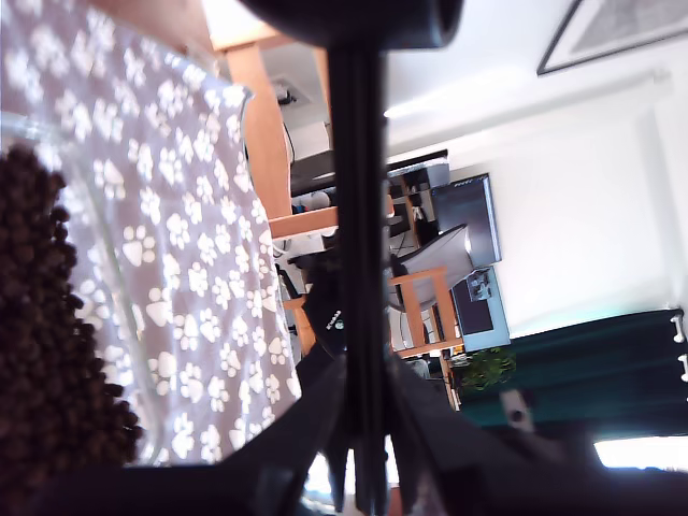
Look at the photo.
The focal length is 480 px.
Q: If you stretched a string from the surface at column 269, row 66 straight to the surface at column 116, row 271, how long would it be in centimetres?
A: 101.2
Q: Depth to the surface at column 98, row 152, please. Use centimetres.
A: 36.6
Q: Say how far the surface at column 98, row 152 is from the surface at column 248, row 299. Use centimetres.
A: 23.4
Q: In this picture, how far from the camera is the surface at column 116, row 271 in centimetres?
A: 35.3
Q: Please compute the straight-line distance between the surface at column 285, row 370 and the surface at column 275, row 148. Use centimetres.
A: 33.2
